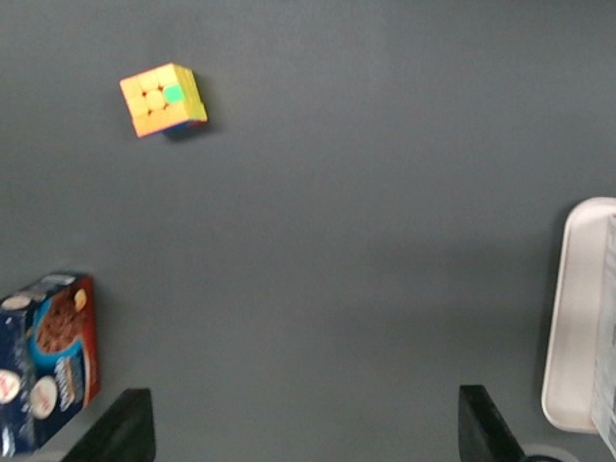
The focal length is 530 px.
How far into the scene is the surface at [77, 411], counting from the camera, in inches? about 24.4in
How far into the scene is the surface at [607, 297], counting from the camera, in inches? about 21.2in
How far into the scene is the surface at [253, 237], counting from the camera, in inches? about 23.4in
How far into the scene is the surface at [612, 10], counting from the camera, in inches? about 19.4in
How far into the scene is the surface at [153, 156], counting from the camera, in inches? about 23.3in
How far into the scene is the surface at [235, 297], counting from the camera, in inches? about 24.1in
